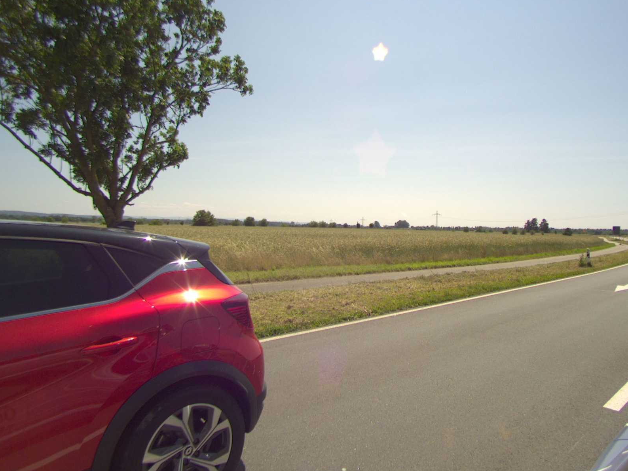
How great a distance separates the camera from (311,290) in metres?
10.9

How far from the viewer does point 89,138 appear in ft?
36.6

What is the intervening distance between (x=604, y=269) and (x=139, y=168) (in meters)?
20.4

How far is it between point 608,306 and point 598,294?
2.09 meters

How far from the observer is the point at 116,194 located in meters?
12.7

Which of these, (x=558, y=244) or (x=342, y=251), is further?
(x=558, y=244)

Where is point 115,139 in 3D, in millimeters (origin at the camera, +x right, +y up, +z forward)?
(-5696, 2669, 11415)

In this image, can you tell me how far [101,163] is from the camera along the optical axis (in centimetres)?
1151

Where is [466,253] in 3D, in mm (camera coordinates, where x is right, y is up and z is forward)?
(10085, -1174, 25719)

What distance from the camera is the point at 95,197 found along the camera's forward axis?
11983 millimetres

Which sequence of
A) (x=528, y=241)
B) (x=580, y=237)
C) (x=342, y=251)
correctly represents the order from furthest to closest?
(x=580, y=237), (x=528, y=241), (x=342, y=251)

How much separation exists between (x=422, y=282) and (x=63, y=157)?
11.9m

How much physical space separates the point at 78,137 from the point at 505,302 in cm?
1221

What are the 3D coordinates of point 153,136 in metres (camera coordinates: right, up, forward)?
(-5.57, 3.31, 13.78)

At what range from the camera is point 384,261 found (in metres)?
21.0

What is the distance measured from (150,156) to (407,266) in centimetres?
1214

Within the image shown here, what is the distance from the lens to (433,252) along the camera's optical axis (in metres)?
24.0

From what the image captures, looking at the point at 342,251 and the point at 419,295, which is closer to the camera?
the point at 419,295

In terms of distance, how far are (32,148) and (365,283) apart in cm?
1069

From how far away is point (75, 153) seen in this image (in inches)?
444

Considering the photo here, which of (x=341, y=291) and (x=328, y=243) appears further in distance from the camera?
(x=328, y=243)

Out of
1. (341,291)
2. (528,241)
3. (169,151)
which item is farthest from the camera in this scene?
(528,241)

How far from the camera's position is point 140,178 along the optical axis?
42.7 feet
